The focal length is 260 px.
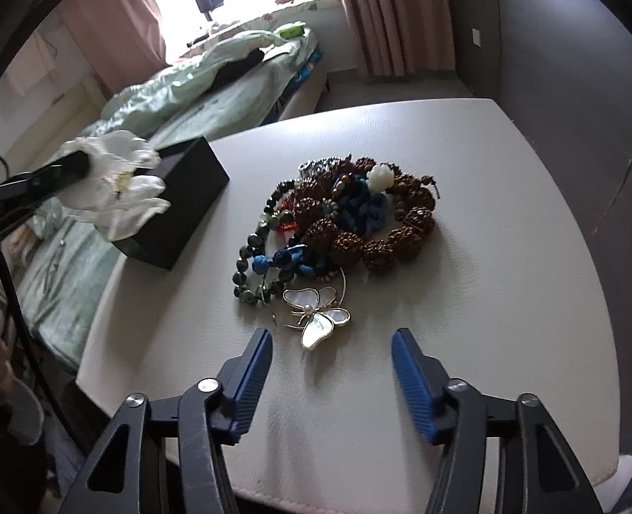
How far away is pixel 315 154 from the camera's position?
239mm

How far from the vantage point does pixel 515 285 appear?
0.372ft

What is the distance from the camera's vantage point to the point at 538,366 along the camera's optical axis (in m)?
0.086

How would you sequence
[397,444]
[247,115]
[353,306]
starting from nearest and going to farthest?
1. [397,444]
2. [353,306]
3. [247,115]

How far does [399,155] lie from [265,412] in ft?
0.690

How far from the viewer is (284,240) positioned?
0.186 meters

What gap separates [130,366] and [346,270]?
0.189 metres

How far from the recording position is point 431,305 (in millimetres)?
127

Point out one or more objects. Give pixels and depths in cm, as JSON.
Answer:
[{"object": "gold-rimmed mother-of-pearl butterfly pendant", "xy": [318, 315], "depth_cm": 13.6}, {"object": "box", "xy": [179, 204], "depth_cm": 20.8}, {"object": "pouch", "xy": [117, 183], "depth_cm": 12.3}, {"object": "dark green beads", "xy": [258, 247], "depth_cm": 18.3}]

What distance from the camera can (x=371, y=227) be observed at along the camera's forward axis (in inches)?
6.40

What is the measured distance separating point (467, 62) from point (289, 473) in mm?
1664

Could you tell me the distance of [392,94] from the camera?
1.208 metres

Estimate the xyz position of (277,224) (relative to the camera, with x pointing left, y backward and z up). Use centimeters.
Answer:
(2.7, -18.2, 2.3)

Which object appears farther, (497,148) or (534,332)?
(497,148)

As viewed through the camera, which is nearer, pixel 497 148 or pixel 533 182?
pixel 533 182

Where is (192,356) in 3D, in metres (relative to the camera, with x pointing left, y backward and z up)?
(0.083, -0.153, -0.065)

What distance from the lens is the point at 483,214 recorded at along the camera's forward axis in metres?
0.145

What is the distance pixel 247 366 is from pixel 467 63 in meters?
1.627
